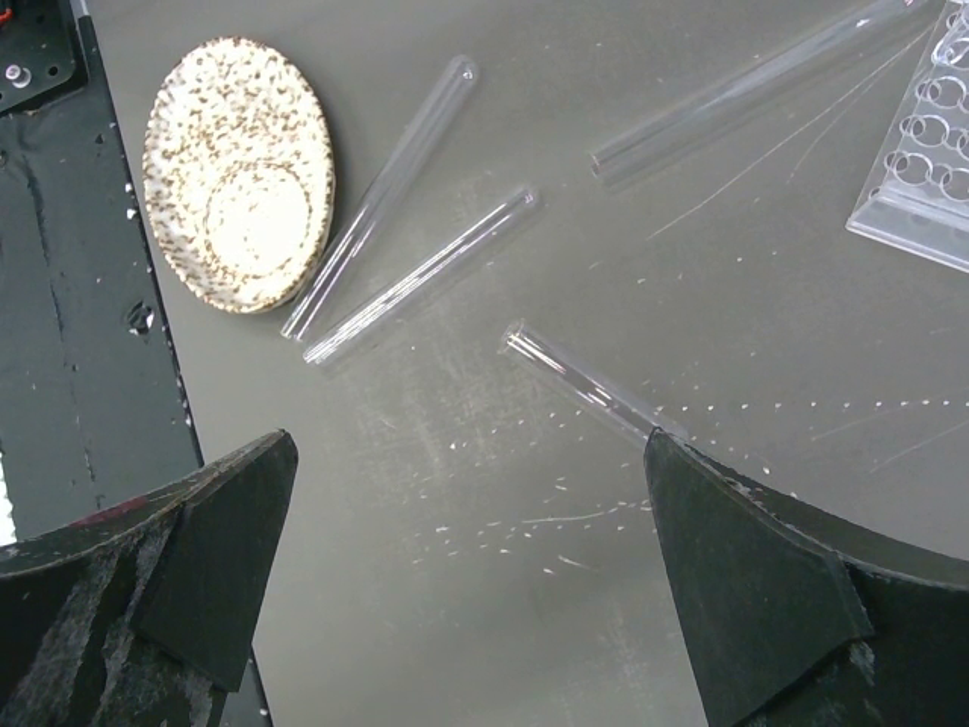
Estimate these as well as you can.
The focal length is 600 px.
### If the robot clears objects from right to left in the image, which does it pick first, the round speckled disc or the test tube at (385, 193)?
the test tube

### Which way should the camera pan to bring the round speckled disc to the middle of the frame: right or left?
left

